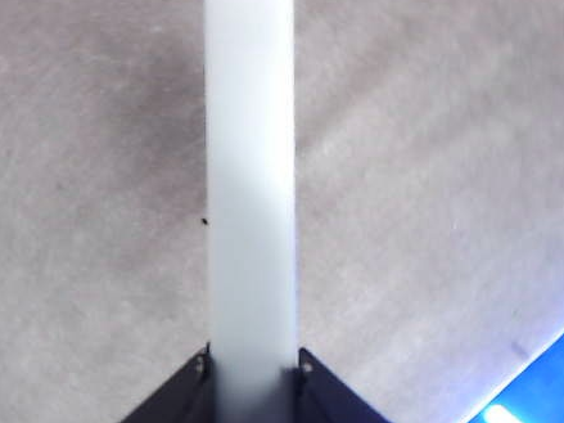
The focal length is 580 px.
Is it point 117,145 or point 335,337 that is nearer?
point 335,337

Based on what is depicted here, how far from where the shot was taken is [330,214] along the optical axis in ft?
0.925

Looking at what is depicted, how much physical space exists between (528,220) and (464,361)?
7.2 cm

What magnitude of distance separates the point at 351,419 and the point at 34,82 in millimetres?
272

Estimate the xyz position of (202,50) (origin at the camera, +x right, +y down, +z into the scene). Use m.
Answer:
(-0.040, -0.081, 0.299)

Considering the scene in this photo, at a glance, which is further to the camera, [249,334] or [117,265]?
[117,265]

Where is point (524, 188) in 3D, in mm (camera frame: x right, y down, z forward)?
(112, -10, 278)

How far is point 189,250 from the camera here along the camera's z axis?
0.933 ft

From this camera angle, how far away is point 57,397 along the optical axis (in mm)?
279

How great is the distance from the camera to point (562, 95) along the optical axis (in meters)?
0.283

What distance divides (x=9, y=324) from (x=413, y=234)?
8.03 inches

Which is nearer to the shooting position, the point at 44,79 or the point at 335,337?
the point at 335,337

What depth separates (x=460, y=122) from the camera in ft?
0.933

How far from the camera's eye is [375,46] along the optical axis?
292mm

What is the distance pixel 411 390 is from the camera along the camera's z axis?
0.269 metres

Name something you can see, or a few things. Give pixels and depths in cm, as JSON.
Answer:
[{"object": "cup brush", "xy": [249, 197], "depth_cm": 11.2}]

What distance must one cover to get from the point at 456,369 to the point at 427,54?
0.149 metres

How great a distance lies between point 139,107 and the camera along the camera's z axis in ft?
0.976
